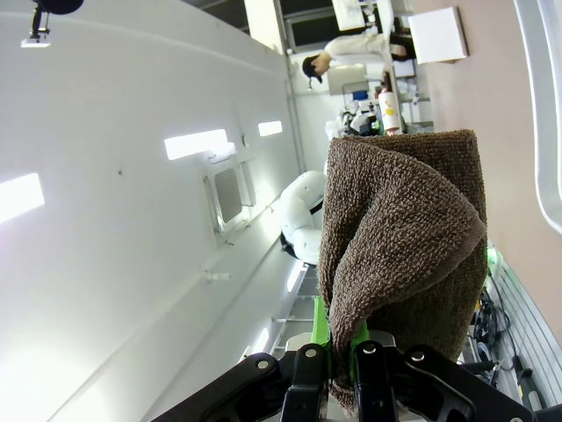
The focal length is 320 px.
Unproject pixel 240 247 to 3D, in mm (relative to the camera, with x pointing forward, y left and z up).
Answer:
(3610, 406, -308)

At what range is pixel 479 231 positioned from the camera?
0.096m

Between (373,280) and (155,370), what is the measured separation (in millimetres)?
2488

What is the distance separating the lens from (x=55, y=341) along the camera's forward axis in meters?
1.425

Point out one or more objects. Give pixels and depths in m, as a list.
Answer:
- brown cloth (404,247): 0.101 m

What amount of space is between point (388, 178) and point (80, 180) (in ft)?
6.839

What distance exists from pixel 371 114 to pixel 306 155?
5154 mm

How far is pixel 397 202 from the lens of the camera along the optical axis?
105mm

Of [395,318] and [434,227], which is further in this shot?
[395,318]

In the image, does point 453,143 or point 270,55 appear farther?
point 270,55

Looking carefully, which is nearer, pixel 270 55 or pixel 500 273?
pixel 500 273

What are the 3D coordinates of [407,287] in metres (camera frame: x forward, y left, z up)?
(0.098, -0.043, -0.022)

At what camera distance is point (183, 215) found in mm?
2725

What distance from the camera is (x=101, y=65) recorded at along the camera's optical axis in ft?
6.161

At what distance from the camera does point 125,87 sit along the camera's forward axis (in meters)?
2.115

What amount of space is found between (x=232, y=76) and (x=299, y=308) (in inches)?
133.91

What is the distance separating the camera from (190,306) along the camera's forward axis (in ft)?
8.671

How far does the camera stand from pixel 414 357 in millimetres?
89
